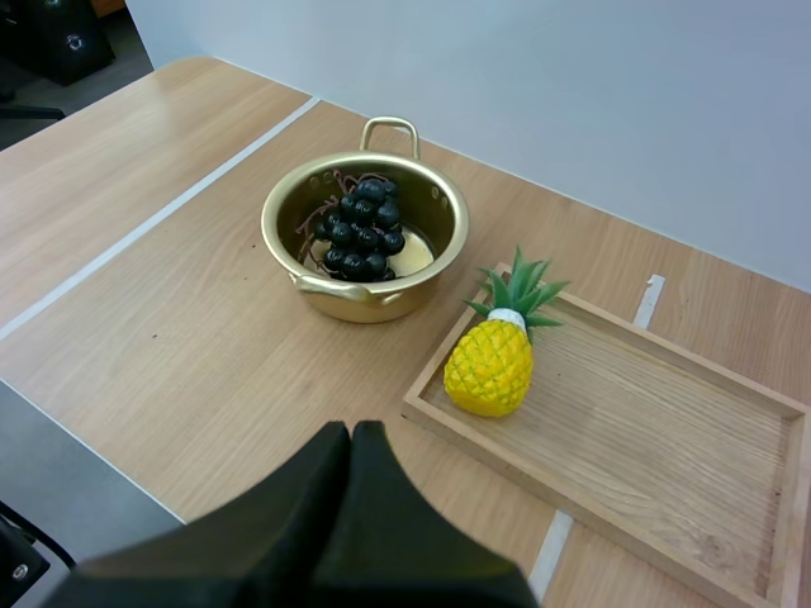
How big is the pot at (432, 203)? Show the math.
Real span ≈ 15.8 cm
Opposite edges: (322, 158), (421, 304)
Apparent span = √((421 − 322)² + (304 − 158)²) = 176 px
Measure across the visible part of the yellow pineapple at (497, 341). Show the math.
Real span ≈ 12.0 cm
Opposite edges: (465, 409), (537, 261)
Apparent span = √((537 − 465)² + (409 − 261)²) = 165 px
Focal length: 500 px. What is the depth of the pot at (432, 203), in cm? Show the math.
Distance from the camera = focal length × real span ÷ apparent span = 500 × 15.8 ÷ 176 = 44.9 cm
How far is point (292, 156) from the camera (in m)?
0.551
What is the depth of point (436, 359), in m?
0.373
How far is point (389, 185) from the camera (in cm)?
44.5
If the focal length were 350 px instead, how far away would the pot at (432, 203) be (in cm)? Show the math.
Distance from the camera = focal length × real span ÷ apparent span = 350 × 15.8 ÷ 176 = 31.4 cm
